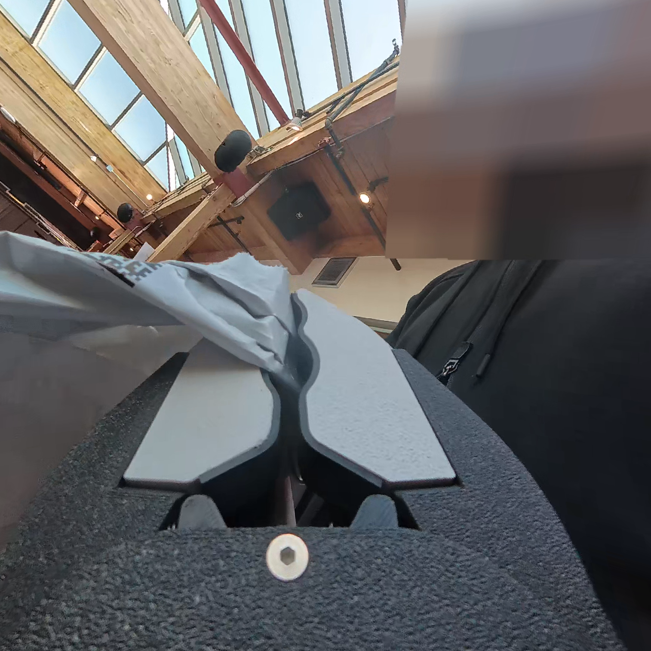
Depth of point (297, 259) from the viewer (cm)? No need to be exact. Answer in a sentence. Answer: Measured from the camera, point (297, 259) is 409 centimeters away.
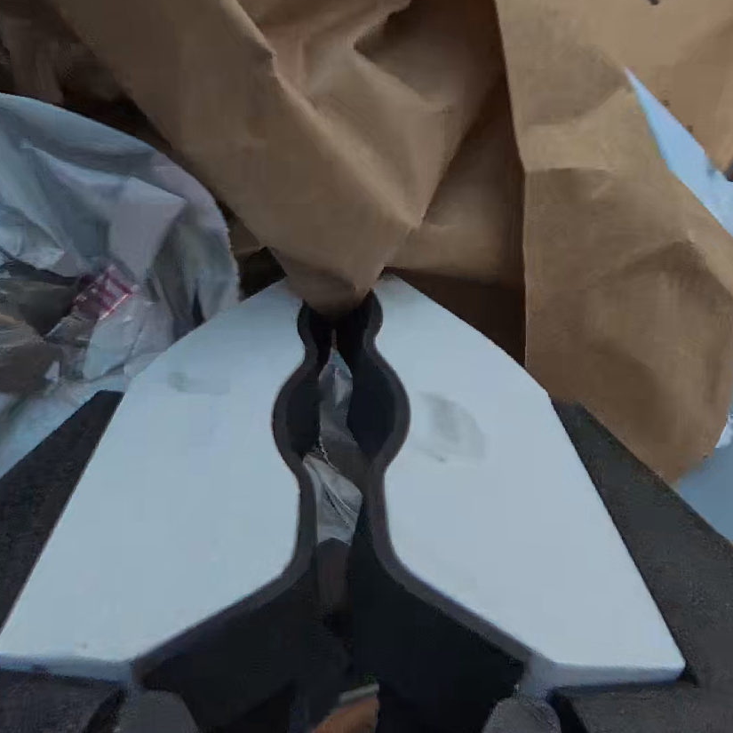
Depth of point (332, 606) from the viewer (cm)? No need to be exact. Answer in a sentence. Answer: Measured from the camera, point (332, 606) is 37 centimeters away.
